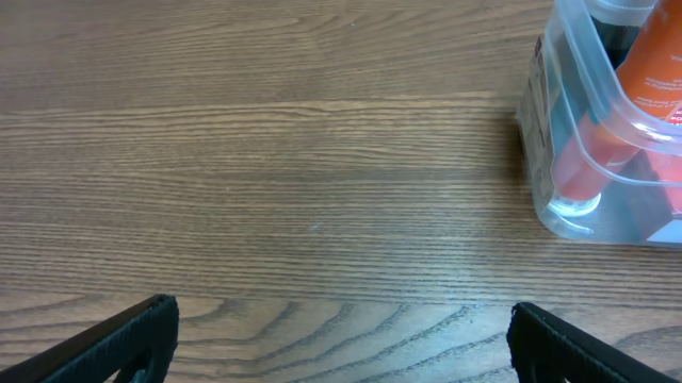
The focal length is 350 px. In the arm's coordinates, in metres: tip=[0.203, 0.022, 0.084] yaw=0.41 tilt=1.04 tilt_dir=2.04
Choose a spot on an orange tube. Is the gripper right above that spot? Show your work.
Orange tube: pixel (650, 70)
Going straight down, the gripper lands at: (356, 361)
Gap right in the picture ≈ 0.115 m
Gap up in the picture ≈ 0.084 m
Picture right, in the arm's axes = (cos(yaw), sin(yaw)) = (cos(0.41), sin(0.41)) = (0.917, 0.399)
Picture up, in the arm's axes = (-sin(yaw), cos(yaw)) = (-0.399, 0.917)
Move = gap right · picture right + gap up · picture up = 0.115 · (0.917, 0.399) + 0.084 · (-0.399, 0.917) = (0.072, 0.123) m
Target = tip + move = (0.203, 0.022) + (0.072, 0.123) = (0.275, 0.145) m
Distance to move = √(0.072² + 0.123²) = 0.143 m
Lined up (within 0.02 m)? 0.143 ≥ 0.02, so no
